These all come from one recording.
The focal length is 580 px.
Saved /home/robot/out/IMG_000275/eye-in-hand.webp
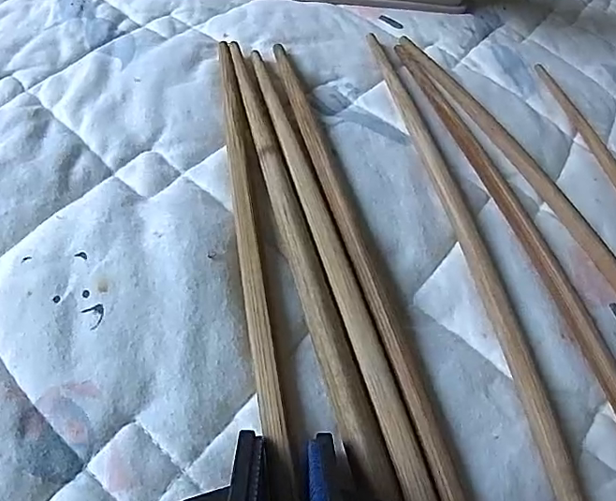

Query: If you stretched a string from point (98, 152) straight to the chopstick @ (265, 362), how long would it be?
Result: 3.6 inches
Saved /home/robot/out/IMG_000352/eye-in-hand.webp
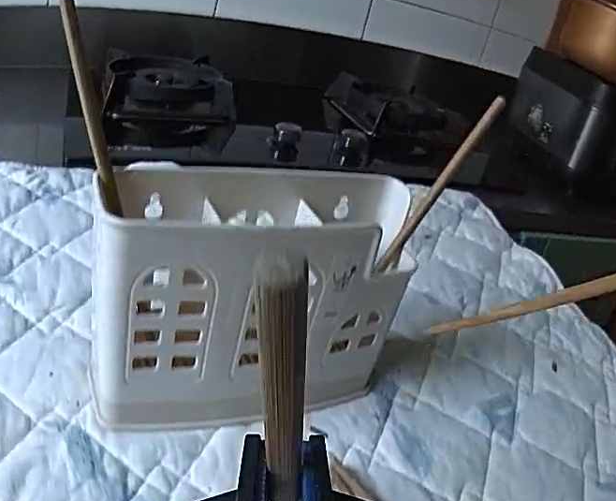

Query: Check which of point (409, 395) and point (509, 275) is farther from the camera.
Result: point (509, 275)
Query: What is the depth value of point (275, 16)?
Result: 44.2 inches
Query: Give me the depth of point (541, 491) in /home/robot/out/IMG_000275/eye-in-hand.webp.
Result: 5.0 inches
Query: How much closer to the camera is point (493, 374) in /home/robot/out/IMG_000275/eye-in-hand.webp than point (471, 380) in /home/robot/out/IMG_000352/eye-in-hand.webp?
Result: 11.8 inches
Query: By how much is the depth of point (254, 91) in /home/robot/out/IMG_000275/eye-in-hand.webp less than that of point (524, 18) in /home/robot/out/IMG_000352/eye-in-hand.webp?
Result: 43.3 inches
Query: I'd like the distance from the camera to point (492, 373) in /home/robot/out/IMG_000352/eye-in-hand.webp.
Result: 18.2 inches
